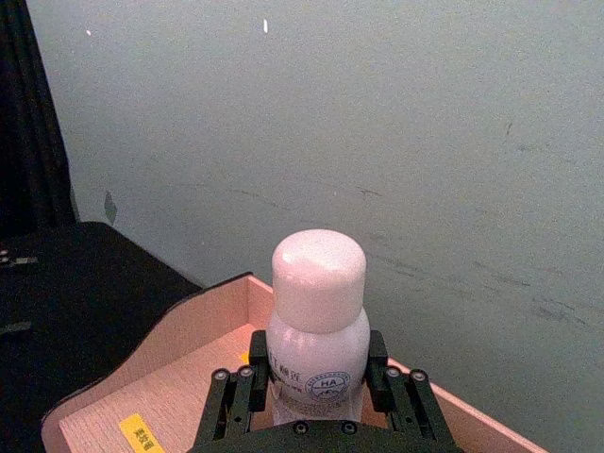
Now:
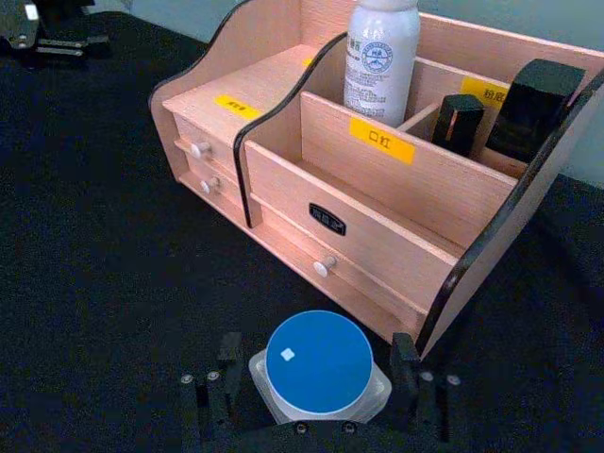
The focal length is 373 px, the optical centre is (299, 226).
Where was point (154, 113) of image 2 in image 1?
[45, 438]
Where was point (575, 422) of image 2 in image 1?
out of view
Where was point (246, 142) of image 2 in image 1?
out of view
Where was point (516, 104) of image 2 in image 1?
out of view
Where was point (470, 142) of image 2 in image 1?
out of view
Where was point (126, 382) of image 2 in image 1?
out of view
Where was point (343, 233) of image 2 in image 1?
out of view
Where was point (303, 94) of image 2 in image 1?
out of view
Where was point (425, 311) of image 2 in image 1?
out of view
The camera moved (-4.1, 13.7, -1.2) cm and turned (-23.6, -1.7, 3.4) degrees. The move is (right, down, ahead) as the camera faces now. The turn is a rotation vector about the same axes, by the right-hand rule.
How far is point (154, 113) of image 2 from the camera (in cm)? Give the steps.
Match in image 1: (45, 438)
Lens distortion: small
With the camera's turn undone = (45, 438) rotated by (23.6, 1.7, -3.4) degrees = (99, 275)
Shift in y = 275 - 113 = 162 px
Pixels from centre = 275 - 226 = 49 px
Depth = (focal length * move down - pixels from centre * move ahead) / shift = (373 * 13.7 - 49 * (-1.2)) / 162 = (5110.1 - (-58.8)) / 162 = 5168.9 / 162 = 31.9 cm
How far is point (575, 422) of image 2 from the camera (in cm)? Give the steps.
Match in image 1: out of view, so can't triangulate
Depth by eye: about 20.8 cm
